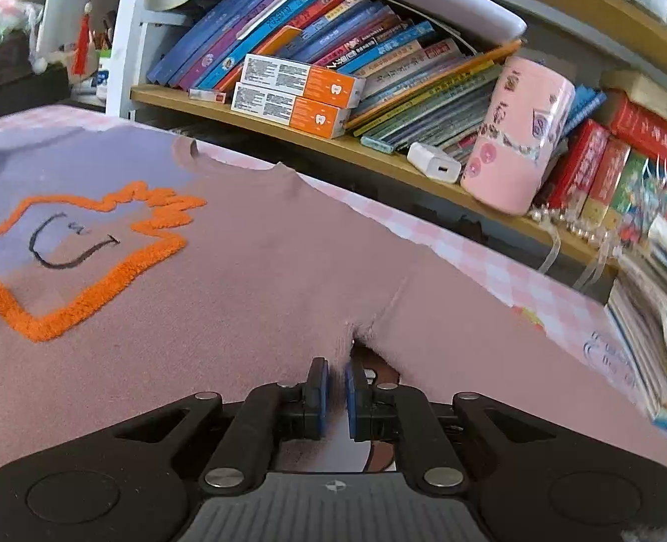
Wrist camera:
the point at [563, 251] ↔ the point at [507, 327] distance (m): 0.221
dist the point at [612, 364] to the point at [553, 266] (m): 0.162
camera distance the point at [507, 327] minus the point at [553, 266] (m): -0.177
